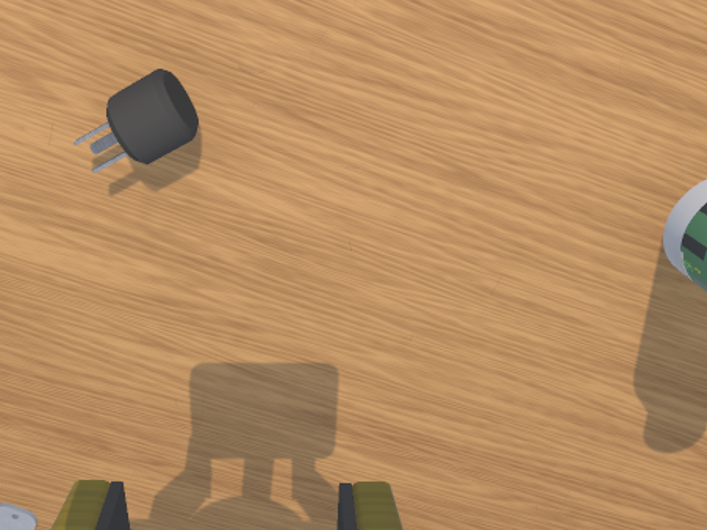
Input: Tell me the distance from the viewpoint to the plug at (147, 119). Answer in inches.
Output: 9.5 inches.
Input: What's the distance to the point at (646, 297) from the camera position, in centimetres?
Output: 33.4 centimetres.
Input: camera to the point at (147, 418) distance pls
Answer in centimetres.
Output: 33.9 centimetres.
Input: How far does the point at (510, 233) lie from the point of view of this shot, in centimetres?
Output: 31.4 centimetres.
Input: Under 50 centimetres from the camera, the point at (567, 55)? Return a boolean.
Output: True
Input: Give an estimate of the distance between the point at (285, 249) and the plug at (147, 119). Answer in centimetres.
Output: 9.2 centimetres.
